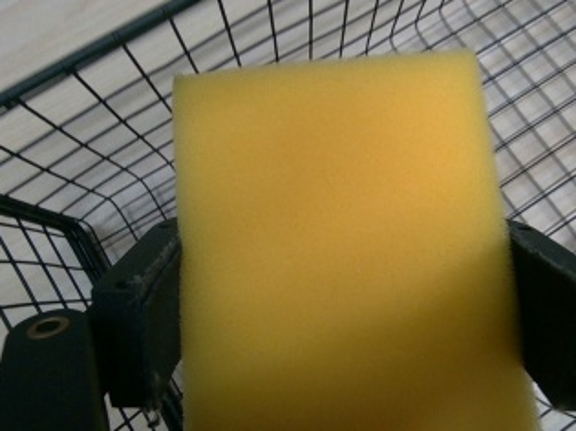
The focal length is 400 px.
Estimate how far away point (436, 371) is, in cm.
7.9
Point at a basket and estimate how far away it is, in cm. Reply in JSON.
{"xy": [35, 212], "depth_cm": 12.7}
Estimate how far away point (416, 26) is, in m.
0.170
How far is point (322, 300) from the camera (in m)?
0.080
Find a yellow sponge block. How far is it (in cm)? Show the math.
Pixel: (350, 316)
Opposite edges: (186, 253), (507, 240)
Size in the image = √((507 - 186)² + (253 - 240)²) = 321 px
Actual size ≈ 6.8 cm
Depth = focal length × actual size / size in the image = 400 × 6.8 / 321 = 8.5 cm
